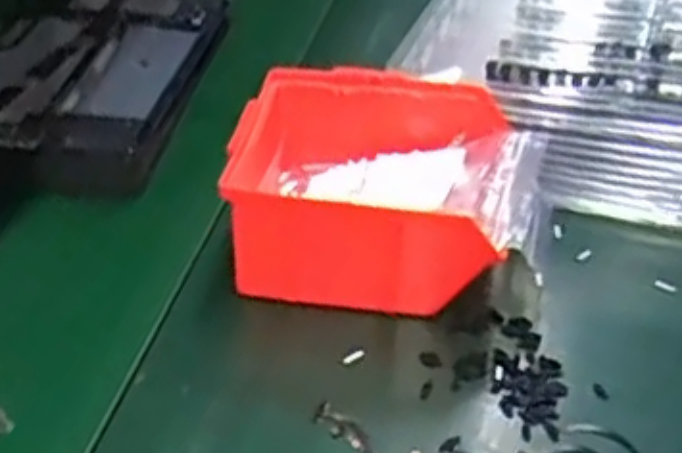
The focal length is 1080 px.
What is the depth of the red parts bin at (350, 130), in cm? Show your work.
Endpoints: (233, 132), (509, 130)
Real span ≈ 14.0 cm
Apparent span = √((509 − 233)² + (132 − 130)²) = 276 px
Depth = focal length × real span ÷ apparent span = 1080 × 14.0 ÷ 276 = 54.8 cm
